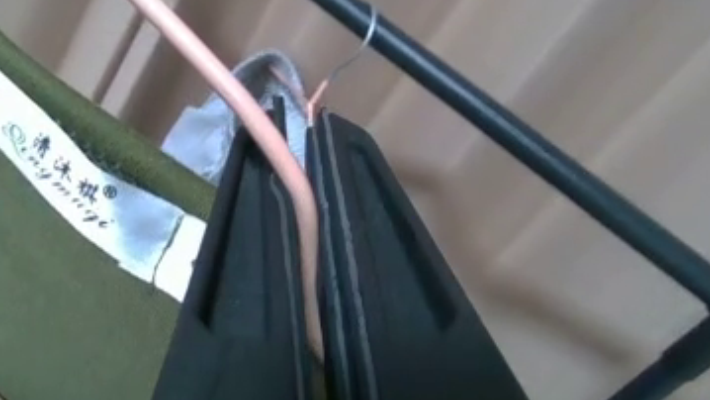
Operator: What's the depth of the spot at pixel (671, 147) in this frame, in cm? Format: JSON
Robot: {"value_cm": 62.0}
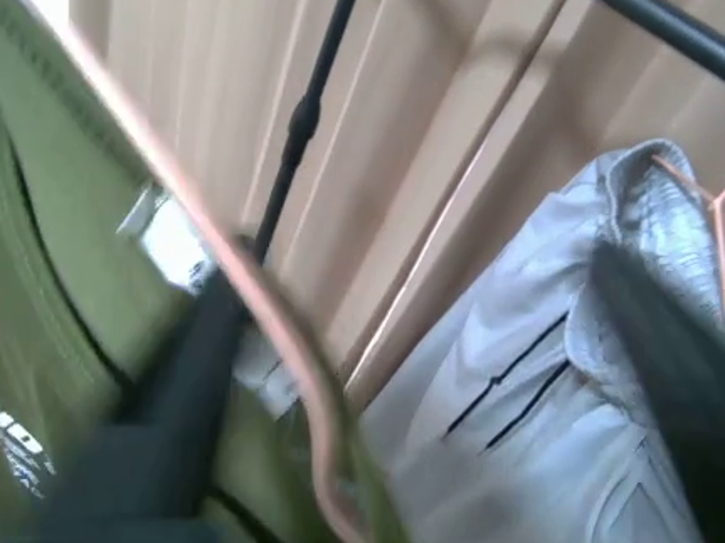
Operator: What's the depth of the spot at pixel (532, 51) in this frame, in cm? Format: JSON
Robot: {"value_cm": 61.7}
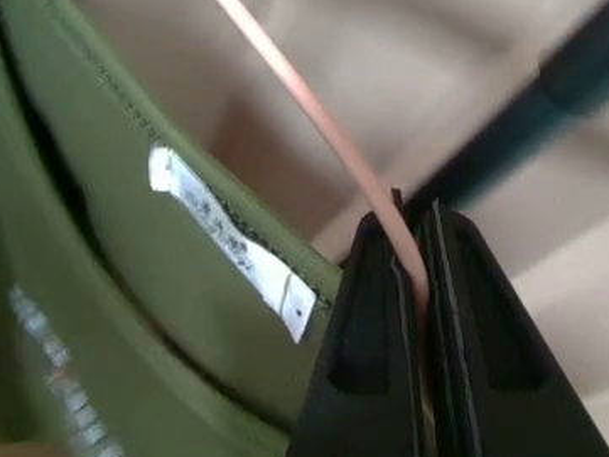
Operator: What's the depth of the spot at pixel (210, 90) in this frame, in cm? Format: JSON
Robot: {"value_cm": 47.8}
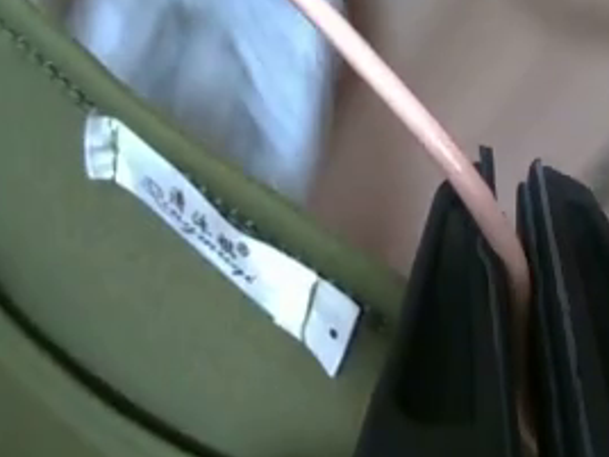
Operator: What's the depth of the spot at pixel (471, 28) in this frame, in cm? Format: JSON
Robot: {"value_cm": 68.1}
